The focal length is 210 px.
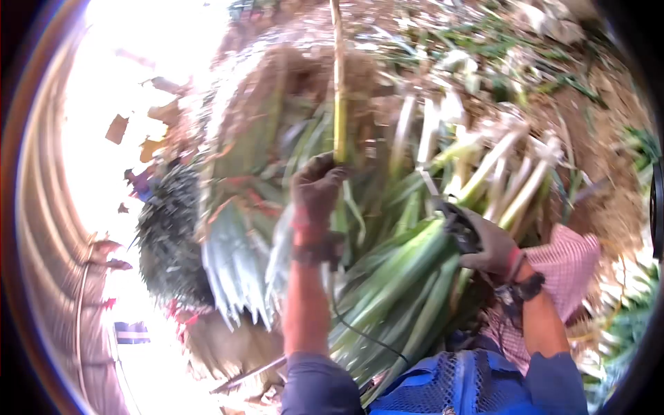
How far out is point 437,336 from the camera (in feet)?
1.08

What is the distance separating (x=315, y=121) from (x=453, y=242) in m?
0.44

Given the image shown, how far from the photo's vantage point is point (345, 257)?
500mm

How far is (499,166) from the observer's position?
16.20 inches

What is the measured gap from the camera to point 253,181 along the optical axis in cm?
52.3

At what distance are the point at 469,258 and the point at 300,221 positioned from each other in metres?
0.30

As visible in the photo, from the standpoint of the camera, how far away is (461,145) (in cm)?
45.9

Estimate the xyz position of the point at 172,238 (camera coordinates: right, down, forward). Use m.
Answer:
(-1.141, 0.184, 1.030)

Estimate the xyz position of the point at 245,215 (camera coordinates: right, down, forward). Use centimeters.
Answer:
(-27.1, 1.3, 52.7)

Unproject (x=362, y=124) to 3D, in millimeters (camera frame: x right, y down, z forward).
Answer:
(52, -270, 622)

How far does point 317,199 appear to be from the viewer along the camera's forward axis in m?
0.30

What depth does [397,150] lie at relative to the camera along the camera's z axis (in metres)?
0.57

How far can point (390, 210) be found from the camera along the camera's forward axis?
0.53 meters

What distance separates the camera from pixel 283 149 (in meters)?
0.54

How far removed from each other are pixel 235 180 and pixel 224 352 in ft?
3.03

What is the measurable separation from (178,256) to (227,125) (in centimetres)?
102.9

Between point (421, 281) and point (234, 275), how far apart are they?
55.5 centimetres
